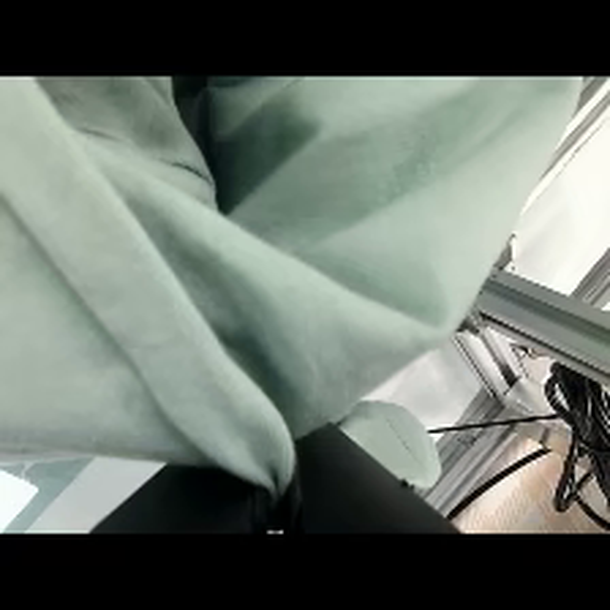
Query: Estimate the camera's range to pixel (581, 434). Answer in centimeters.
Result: About 29.1cm
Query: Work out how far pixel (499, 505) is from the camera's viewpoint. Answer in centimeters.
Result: About 43.5cm
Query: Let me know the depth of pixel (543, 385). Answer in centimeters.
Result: About 38.6cm
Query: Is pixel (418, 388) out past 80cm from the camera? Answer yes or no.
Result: No
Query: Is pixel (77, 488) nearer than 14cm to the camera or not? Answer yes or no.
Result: No
